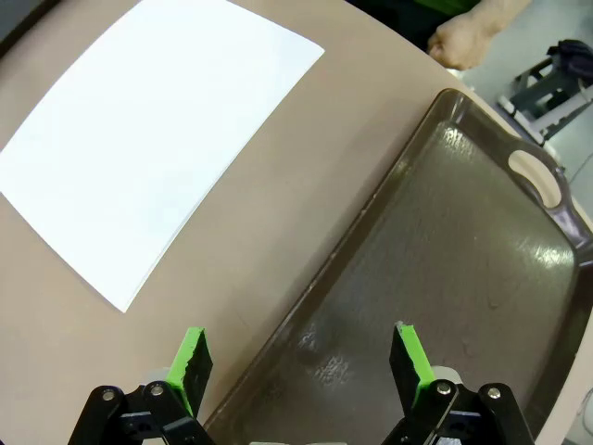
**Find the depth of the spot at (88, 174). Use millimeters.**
235

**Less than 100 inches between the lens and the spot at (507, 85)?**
Yes.

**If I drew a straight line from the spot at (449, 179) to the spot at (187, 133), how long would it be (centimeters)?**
22.9

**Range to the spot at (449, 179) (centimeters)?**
27.4

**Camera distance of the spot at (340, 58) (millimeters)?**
287

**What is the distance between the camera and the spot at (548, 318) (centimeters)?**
26.7

